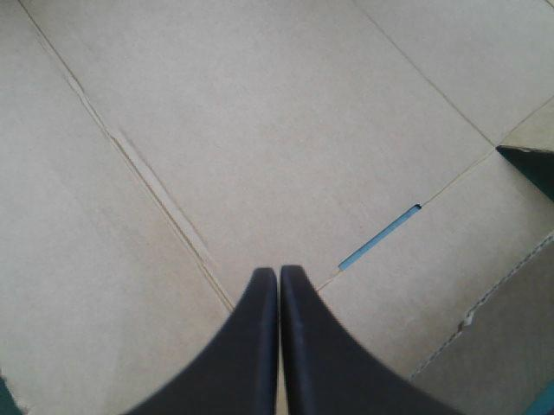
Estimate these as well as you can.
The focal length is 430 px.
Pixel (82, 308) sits 23.7 centimetres from the camera.
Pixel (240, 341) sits 8.0 centimetres from the camera.
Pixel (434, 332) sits 22.6 centimetres from the camera.
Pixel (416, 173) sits 25.9 centimetres from the camera.
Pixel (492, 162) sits 26.0 centimetres from the camera.
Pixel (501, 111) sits 27.2 centimetres from the camera.
